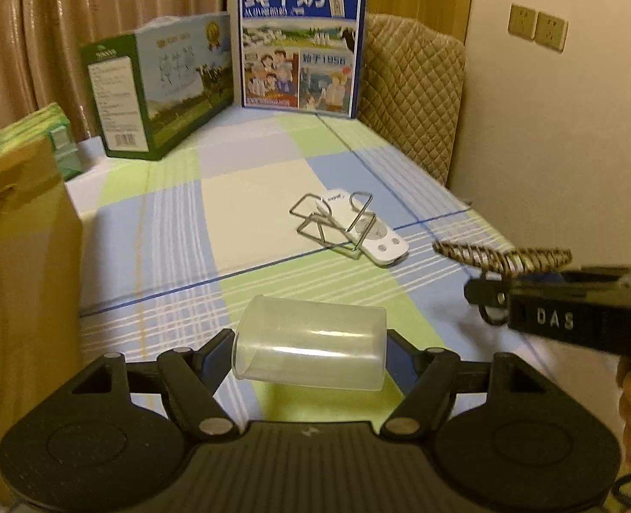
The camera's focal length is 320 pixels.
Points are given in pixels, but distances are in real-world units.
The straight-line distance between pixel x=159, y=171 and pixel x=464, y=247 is 0.40 metres.
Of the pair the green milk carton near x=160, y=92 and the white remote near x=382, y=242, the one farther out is the green milk carton.
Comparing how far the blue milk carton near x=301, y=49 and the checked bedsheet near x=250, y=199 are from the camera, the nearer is the checked bedsheet.
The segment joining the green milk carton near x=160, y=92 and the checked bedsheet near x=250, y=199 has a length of 0.22 metres.
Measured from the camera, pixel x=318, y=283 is 0.28 metres away.
